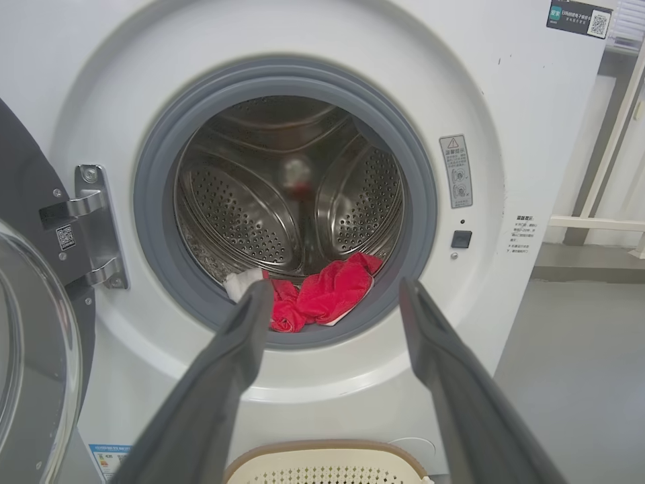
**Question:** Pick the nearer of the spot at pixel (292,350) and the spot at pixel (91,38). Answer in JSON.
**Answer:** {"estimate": "spot at pixel (91,38)"}

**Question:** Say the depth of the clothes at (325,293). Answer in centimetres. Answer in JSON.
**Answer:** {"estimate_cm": 47}

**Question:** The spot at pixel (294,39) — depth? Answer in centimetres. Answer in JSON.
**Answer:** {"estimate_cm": 31}

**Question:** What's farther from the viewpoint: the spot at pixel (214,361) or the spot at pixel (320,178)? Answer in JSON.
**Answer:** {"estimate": "spot at pixel (320,178)"}

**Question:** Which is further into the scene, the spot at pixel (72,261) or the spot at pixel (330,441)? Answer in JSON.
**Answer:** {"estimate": "spot at pixel (330,441)"}

